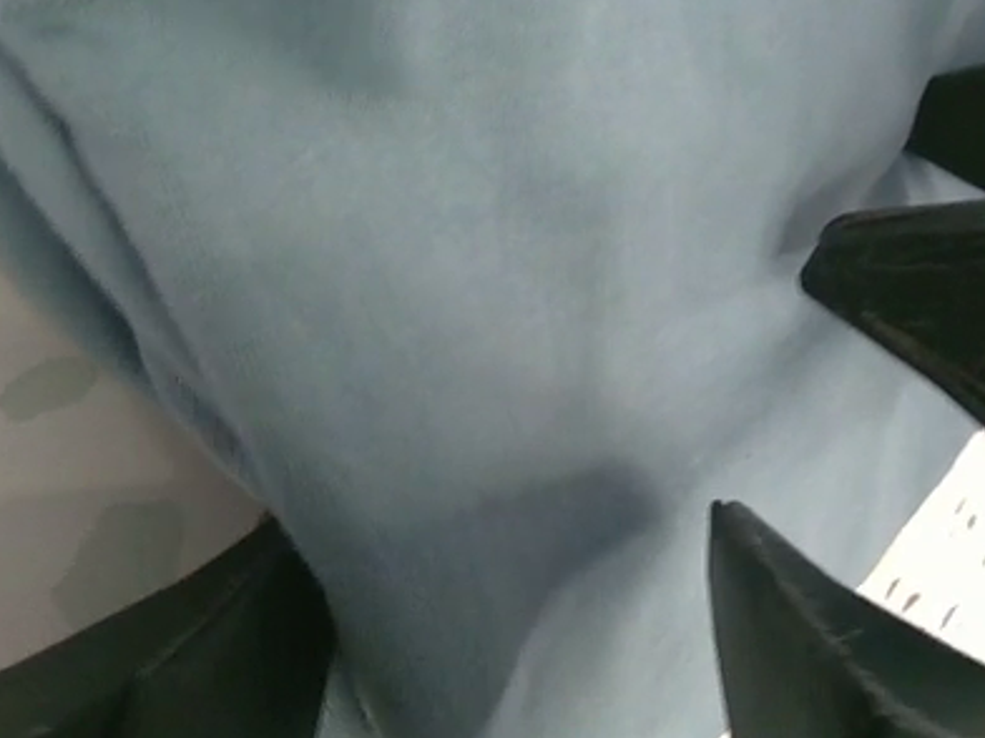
**How far apart are the fingertips and the cloth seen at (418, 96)? No need to be exact.**
6cm

